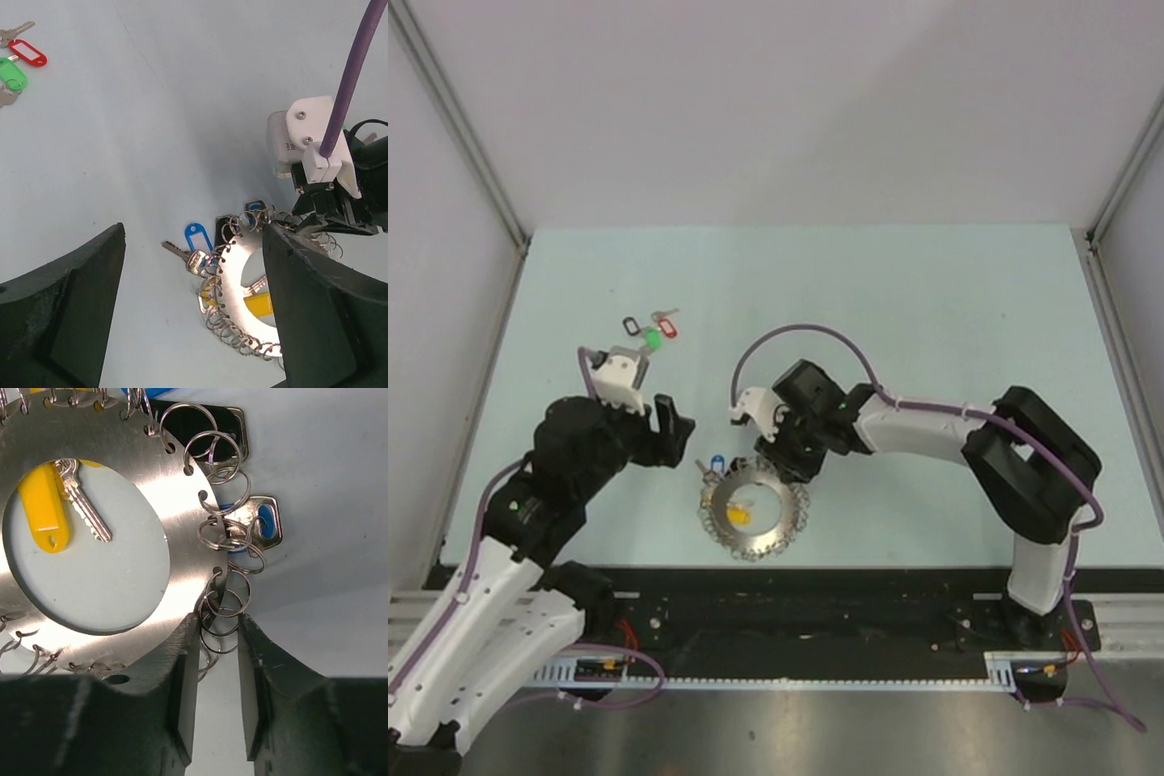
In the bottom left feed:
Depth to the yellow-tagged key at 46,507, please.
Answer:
Around 0.149 metres.
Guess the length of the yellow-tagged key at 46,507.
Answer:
Around 0.039 metres.
